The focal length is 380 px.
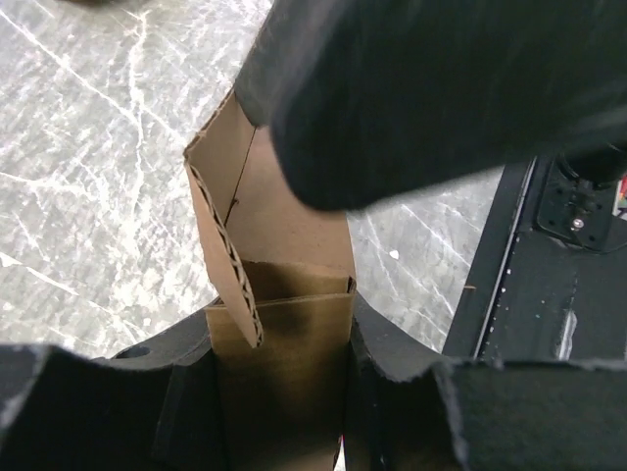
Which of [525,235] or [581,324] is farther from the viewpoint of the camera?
[525,235]

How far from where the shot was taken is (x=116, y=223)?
39.5 cm

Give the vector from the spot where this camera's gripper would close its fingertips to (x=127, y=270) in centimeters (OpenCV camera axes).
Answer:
(-17.5, 1.4, 22.5)

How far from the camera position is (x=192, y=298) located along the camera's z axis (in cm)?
36.3

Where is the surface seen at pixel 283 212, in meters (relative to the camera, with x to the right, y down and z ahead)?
(-0.007, -0.006, 0.096)

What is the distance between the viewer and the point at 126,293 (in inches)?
14.36

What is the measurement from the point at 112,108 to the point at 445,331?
44.6 cm

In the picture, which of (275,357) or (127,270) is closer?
(275,357)

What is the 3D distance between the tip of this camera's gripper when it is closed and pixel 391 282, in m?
0.237

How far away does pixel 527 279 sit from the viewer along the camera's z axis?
369mm

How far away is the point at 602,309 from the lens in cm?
35.6

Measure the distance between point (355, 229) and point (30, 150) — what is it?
0.376 metres

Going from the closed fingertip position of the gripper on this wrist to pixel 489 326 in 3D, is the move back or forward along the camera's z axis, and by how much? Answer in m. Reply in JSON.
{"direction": "forward", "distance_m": 0.205}

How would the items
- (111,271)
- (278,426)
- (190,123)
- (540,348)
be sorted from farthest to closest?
1. (190,123)
2. (111,271)
3. (540,348)
4. (278,426)

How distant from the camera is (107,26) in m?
0.511

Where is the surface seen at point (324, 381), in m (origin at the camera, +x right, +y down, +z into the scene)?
(0.003, 0.034, 0.092)

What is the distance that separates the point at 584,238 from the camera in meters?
0.380

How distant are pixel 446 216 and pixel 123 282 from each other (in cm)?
32.9

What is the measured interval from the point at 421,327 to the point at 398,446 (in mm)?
324

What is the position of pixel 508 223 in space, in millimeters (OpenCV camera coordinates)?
(206, -15, 398)

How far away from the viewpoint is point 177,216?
39.7cm

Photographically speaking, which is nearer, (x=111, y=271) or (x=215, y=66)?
(x=111, y=271)

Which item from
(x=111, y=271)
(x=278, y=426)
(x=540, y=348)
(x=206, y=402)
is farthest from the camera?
(x=111, y=271)

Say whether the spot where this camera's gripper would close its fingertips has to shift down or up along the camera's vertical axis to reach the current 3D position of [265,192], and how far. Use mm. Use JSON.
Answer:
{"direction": "up", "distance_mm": 29}

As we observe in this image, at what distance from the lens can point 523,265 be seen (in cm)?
37.5

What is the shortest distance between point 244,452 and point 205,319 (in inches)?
1.35

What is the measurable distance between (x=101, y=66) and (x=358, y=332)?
0.538 metres
